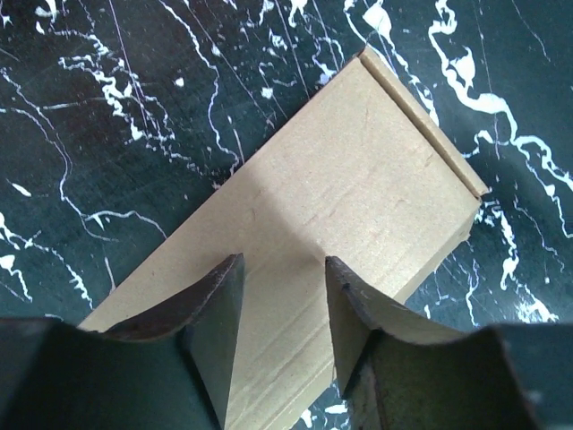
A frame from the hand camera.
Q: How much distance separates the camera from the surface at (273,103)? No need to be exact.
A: Approx. 20 centimetres.
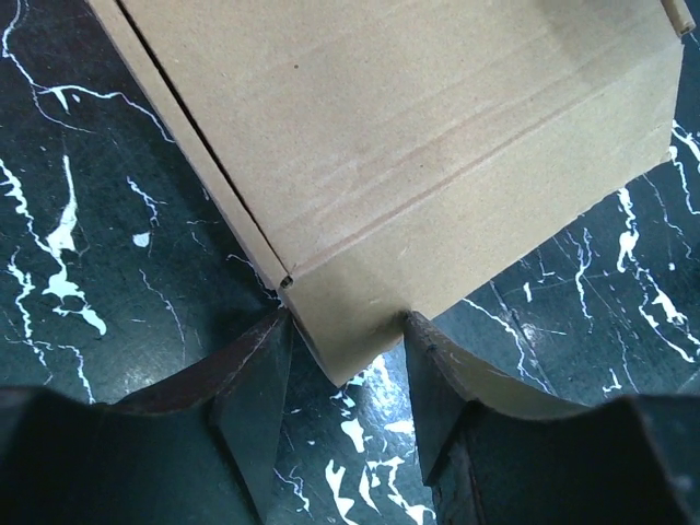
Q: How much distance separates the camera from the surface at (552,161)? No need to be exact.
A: Approx. 14 centimetres.
